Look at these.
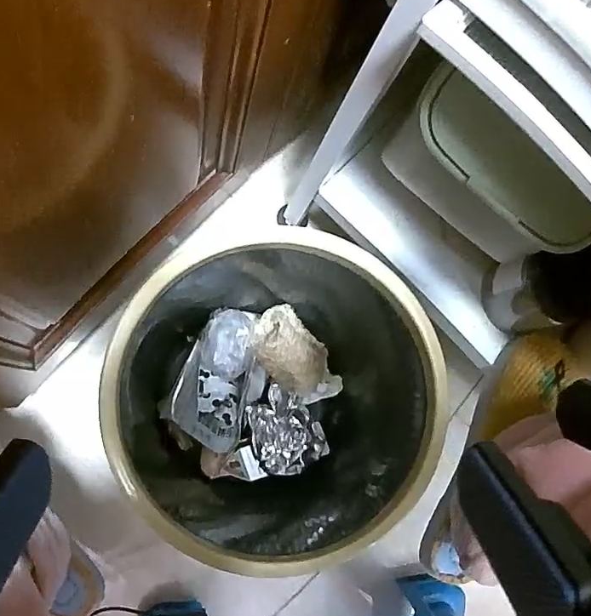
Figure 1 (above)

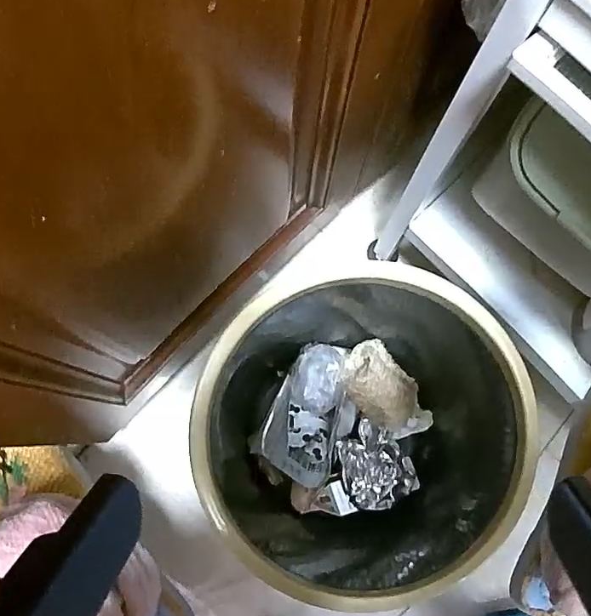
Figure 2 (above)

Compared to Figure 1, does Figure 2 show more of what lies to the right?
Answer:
no
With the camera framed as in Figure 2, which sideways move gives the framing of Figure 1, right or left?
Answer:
right
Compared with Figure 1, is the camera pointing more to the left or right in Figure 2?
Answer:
left
